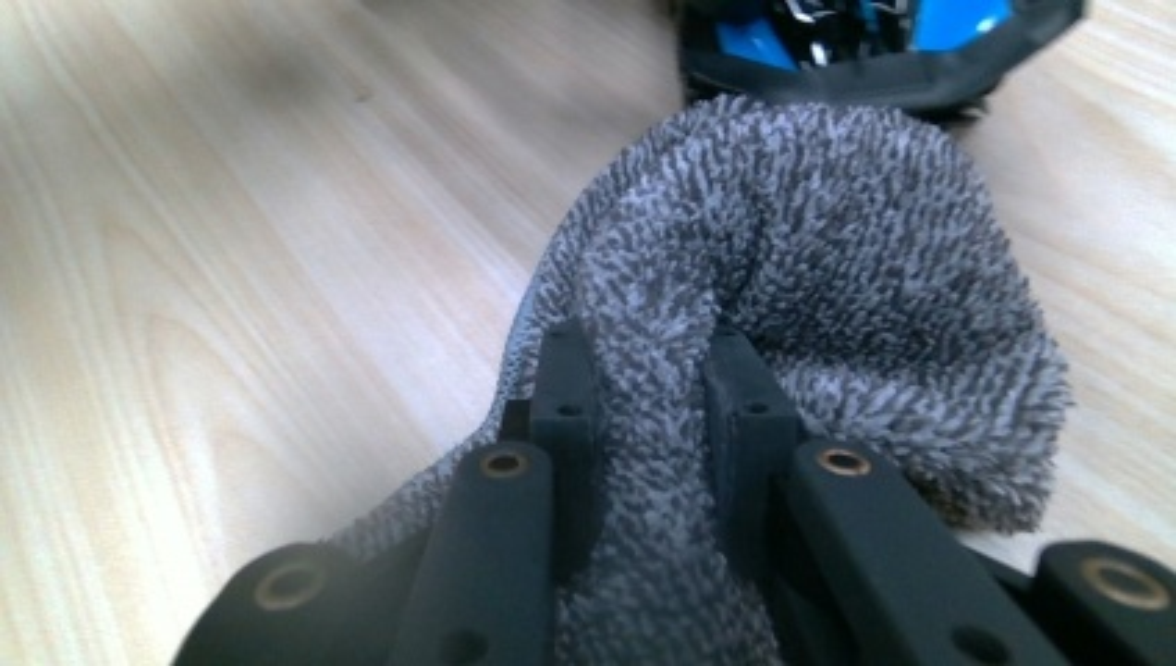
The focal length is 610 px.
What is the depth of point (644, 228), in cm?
9.4
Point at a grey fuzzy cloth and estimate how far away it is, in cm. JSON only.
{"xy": [789, 223], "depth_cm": 9.0}
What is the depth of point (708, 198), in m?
0.091
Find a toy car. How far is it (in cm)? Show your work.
Location: (916, 56)
Opposite edges: (680, 58), (1027, 58)
Apparent size = 1027 - 680 = 347 px
True size ≈ 5.7 cm
Distance = focal length * true size / apparent size = 610 * 5.7 / 347 = 10.0 cm
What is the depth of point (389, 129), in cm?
16.5
